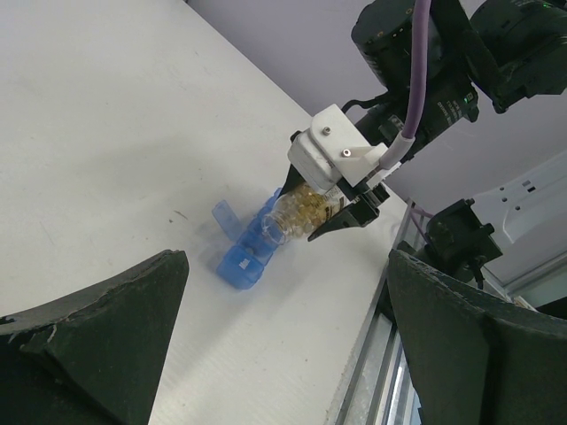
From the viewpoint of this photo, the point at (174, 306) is 13.8 centimetres away.
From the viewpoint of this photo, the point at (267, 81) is 75.6 centimetres away.
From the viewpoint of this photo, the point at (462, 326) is 8.4 centimetres away.
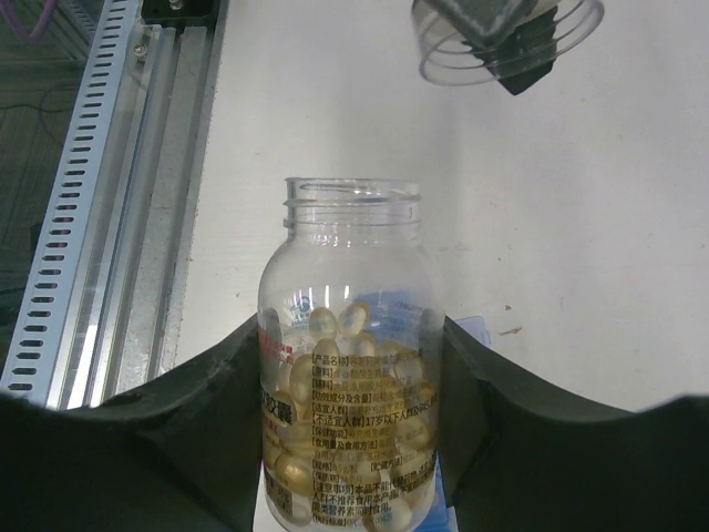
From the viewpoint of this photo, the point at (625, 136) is 33.1 centimetres away.
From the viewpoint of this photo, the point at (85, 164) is 36.0 centimetres away.
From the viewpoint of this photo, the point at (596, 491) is 5.1 centimetres away.
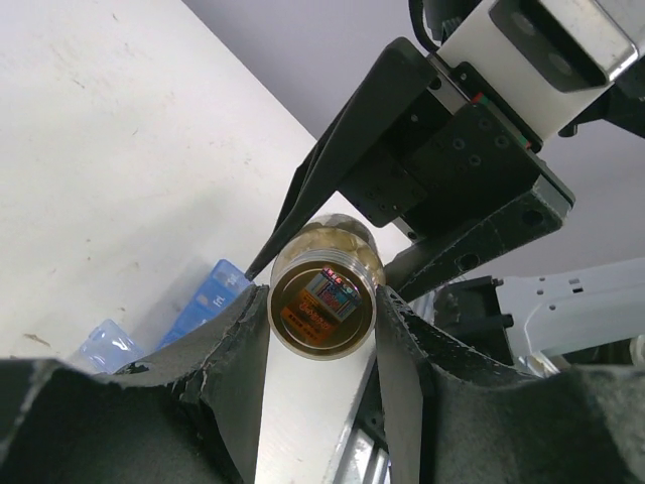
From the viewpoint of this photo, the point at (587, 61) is 12.0 centimetres away.
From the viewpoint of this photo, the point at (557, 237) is 62.8 centimetres away.
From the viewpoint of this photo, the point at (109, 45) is 44.6 centimetres away.
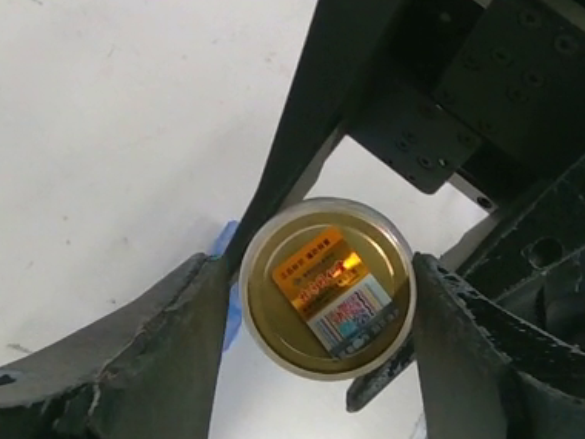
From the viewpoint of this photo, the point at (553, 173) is 16.9 centimetres away.
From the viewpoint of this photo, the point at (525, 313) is 42.1 centimetres away.
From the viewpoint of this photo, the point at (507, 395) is 6.8 centimetres away.
